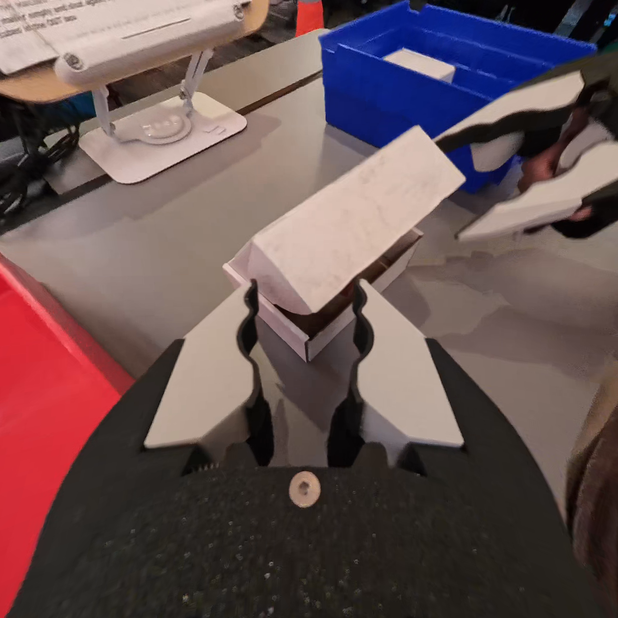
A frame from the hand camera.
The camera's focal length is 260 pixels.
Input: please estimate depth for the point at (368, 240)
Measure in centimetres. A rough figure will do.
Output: 15 centimetres
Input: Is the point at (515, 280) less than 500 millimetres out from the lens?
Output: Yes
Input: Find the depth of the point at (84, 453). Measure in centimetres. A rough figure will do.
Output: 6 centimetres
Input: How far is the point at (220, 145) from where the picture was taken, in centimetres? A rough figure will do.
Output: 40 centimetres
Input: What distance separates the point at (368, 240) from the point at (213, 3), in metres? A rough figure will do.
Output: 0.37 metres
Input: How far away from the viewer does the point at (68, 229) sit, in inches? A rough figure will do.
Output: 13 inches
